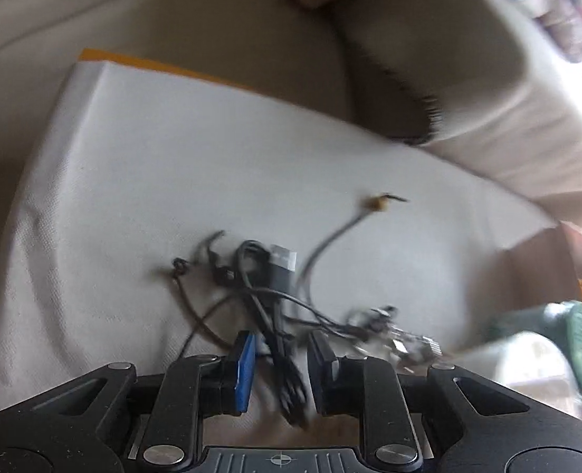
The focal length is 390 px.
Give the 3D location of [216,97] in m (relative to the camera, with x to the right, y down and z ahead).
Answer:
(-0.045, -0.085, 0.228)

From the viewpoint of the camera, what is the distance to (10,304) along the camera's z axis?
5.11 inches

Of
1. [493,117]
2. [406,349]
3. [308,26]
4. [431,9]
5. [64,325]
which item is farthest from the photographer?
[308,26]

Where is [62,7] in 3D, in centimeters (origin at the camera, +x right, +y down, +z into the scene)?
(-21.6, -22.2, 28.4)

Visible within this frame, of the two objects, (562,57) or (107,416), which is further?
(562,57)

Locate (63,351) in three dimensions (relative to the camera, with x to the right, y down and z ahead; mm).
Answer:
(-90, 46, 134)

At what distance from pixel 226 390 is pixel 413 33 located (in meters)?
0.39

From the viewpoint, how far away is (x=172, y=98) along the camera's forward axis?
0.696 ft

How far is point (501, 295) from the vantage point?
295 millimetres

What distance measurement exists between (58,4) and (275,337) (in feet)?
1.19

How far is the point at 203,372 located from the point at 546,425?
0.262 feet

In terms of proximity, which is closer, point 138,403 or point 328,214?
point 138,403

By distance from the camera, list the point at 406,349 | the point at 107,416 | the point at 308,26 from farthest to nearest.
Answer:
1. the point at 308,26
2. the point at 406,349
3. the point at 107,416

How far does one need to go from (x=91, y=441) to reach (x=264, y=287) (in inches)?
5.13

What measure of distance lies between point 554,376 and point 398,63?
0.34m

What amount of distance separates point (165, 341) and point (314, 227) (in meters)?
0.11

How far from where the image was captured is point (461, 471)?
2.17 inches

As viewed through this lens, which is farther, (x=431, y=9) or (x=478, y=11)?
(x=431, y=9)

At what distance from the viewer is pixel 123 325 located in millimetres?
151

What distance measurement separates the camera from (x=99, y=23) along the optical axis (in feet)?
0.97

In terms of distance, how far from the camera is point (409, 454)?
6.0 cm

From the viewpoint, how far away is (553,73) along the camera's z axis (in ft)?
0.86

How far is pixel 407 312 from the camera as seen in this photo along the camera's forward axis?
0.23 m
